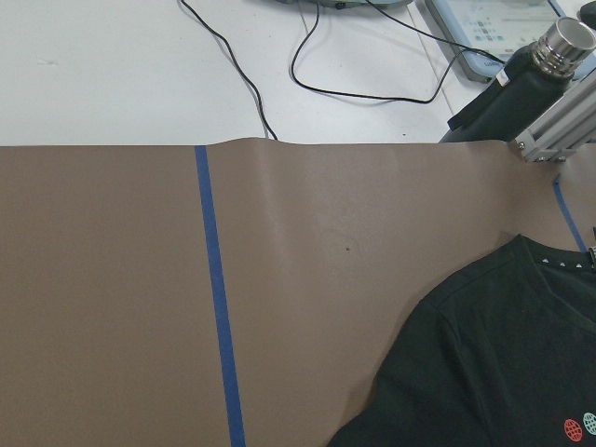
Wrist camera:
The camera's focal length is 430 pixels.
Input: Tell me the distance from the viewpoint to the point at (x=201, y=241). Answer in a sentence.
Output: The distance between the lens and the point at (x=201, y=241) is 35.9 centimetres.
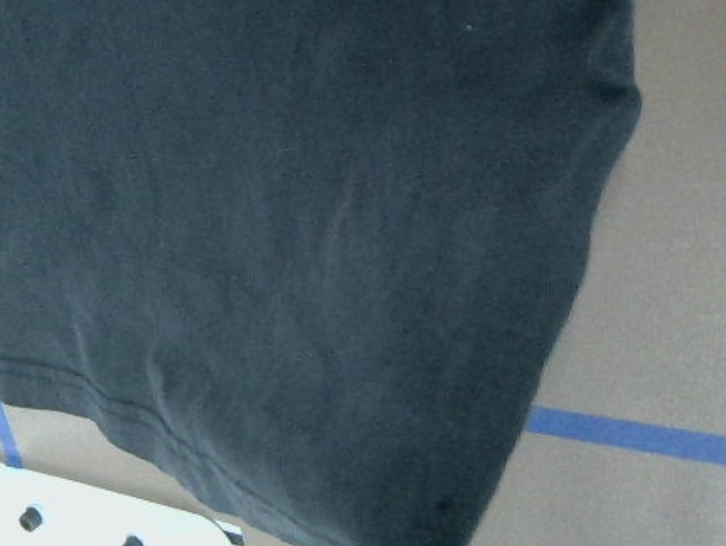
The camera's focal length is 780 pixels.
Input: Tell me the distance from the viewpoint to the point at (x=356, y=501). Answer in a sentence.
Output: The distance between the lens and the point at (x=356, y=501) is 24.2 centimetres.
